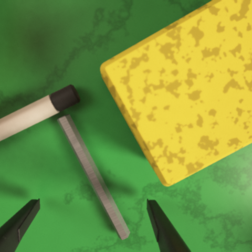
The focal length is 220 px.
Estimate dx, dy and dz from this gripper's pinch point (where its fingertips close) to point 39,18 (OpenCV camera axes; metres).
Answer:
(-0.028, -0.104, -0.011)

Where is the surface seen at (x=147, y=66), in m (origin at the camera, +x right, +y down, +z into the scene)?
(0.008, -0.023, 0.085)

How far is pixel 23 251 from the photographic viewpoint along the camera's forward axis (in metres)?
0.132

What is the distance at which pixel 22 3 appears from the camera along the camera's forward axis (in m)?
0.112

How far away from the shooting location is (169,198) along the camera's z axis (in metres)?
0.135

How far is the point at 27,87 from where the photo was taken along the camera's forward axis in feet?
0.387

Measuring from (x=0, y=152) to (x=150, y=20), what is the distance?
0.376 feet

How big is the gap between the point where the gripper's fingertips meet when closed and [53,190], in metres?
0.026

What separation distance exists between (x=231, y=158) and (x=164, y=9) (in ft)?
0.311

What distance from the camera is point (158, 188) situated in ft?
0.439

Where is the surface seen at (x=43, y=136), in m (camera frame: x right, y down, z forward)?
(-0.048, 0.006, 0.123)

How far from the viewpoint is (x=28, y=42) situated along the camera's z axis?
4.52 inches

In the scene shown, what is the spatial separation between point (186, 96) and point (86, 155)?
0.063m

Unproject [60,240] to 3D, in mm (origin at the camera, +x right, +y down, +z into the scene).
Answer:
(-41, 72, 133)

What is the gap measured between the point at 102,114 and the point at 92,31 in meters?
0.046

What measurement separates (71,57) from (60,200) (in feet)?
0.279

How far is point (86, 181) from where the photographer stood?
0.129 meters

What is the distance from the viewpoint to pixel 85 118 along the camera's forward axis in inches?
4.87

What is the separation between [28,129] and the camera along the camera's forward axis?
122 millimetres

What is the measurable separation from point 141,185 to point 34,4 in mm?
119
